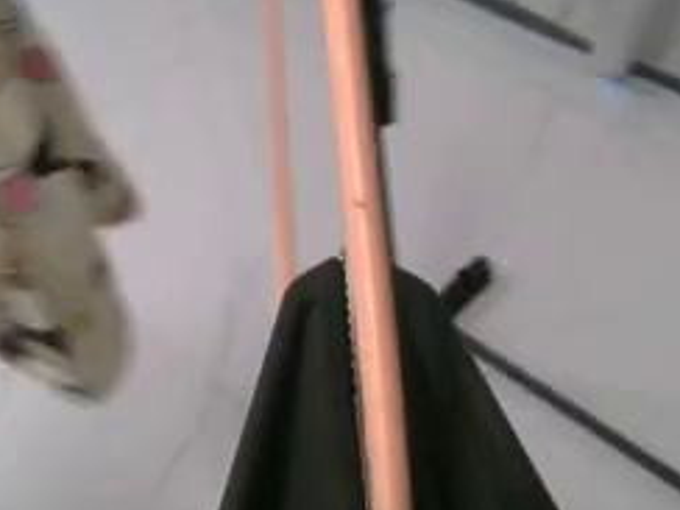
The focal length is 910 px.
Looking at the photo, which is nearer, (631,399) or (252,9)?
(631,399)

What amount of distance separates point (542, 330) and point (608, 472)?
0.795 feet

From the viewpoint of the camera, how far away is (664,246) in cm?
141.8

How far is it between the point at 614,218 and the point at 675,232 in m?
0.093

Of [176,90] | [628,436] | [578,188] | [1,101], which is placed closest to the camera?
[1,101]

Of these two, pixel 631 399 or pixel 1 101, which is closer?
pixel 1 101

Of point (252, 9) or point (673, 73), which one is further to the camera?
point (252, 9)

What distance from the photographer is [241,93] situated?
176.9 cm

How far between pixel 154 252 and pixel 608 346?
0.753m

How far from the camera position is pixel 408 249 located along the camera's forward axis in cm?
146.5

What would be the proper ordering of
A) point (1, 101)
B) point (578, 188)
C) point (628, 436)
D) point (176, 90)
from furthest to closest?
point (176, 90) → point (578, 188) → point (628, 436) → point (1, 101)

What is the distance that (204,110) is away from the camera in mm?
1754

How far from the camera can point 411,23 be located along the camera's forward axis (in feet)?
5.970

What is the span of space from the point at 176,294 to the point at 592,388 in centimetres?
66.4

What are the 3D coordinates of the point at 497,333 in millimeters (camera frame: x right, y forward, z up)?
(232, 1358, -118)

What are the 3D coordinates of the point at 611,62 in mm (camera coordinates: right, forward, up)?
(466, 1616, 330)

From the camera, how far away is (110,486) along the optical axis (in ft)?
4.107

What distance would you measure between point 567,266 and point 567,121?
312mm

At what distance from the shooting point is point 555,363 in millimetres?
1311

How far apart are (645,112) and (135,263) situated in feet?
2.979

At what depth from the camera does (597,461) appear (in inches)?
47.39

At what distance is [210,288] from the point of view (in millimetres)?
1476

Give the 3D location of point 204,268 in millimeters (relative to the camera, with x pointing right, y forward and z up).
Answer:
(-229, 1505, -25)
